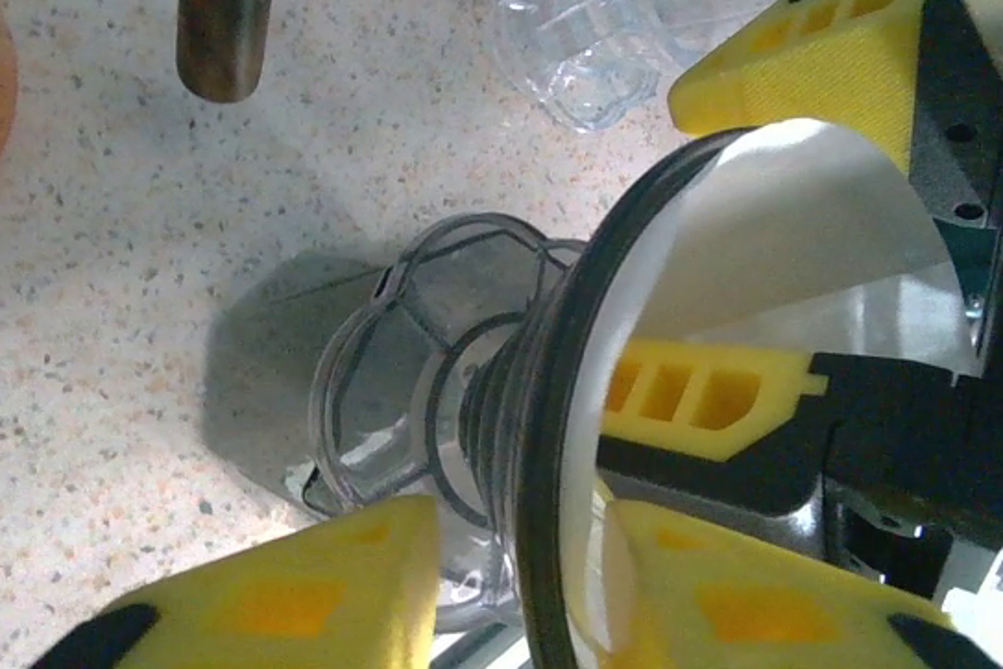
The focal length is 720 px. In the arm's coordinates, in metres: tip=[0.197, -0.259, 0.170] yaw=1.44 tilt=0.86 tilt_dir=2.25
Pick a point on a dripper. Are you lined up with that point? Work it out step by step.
Dripper: at (390, 403)
Going straight down, the gripper lands at: (519, 536)
Offset right in the picture ≈ 0.013 m (measured parallel to the ground, though from here the point appears left of the landing spot)
Offset up in the picture ≈ 0.013 m
Picture right, in the arm's axes = (cos(yaw), sin(yaw)) = (cos(1.44), sin(1.44)) = (0.130, 0.991)
Picture up, in the arm's axes = (-sin(yaw), cos(yaw)) = (-0.991, 0.130)
Move = offset right * picture right + offset up * picture up = 0.013 * (0.130, 0.991) + 0.013 * (-0.991, 0.130) = (-0.011, 0.015) m
New position = tip + move = (0.197, -0.259) + (-0.011, 0.015) = (0.186, -0.244) m
Length of the move = sqrt((-0.011)^2 + 0.015^2) = 0.019 m
Lined up (within 0.02 m)? 0.019 < 0.02, so yes
